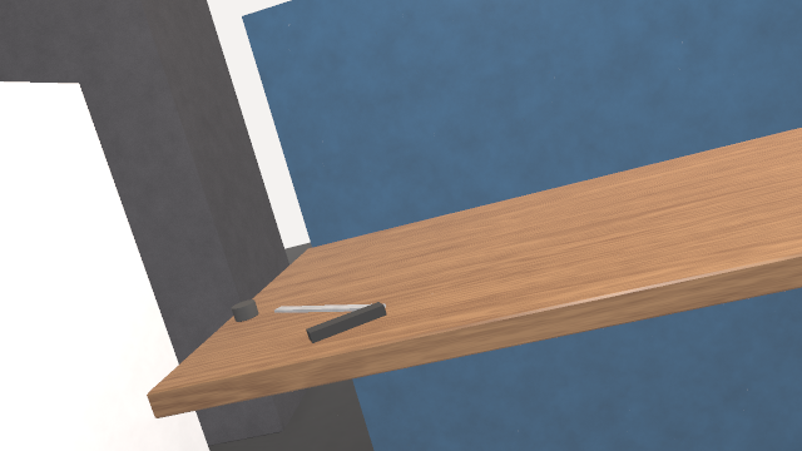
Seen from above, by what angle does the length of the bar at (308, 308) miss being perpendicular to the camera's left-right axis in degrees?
50
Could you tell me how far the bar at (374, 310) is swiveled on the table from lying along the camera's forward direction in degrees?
72
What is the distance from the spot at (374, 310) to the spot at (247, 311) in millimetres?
223
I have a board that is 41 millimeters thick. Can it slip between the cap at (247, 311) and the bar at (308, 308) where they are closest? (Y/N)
N
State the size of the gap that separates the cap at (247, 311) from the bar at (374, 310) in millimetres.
178
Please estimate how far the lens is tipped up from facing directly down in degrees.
80
